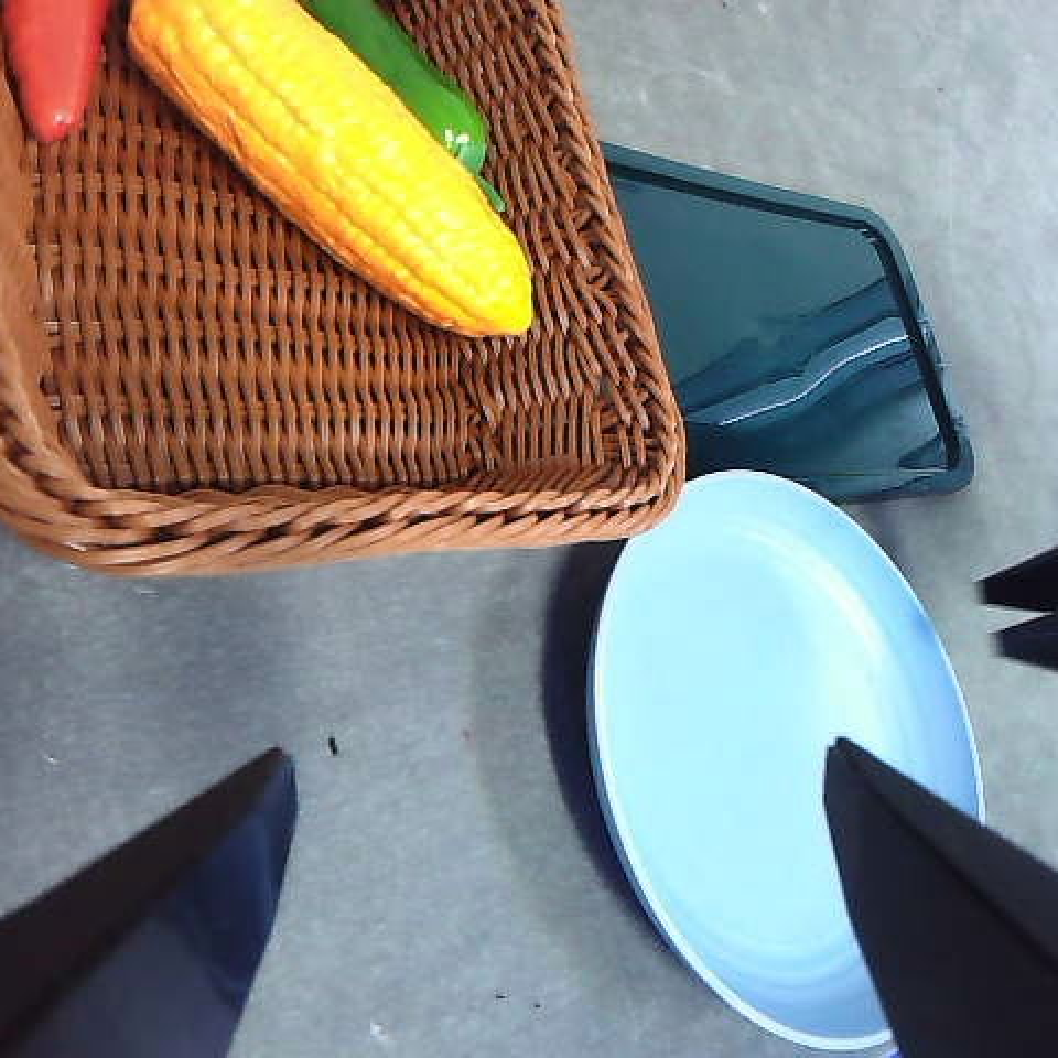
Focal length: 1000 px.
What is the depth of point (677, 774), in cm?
34.4
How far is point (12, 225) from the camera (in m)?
0.233
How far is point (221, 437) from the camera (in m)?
0.274
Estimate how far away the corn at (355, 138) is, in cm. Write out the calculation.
Real size ≈ 5.0 cm
Endpoints: (281, 213), (400, 94)
Size in the image = √((400 − 281)² + (213 − 94)²) = 168 px
Distance from the camera = focal length × real size / size in the image = 1000 × 5.0 / 168 = 29.8 cm
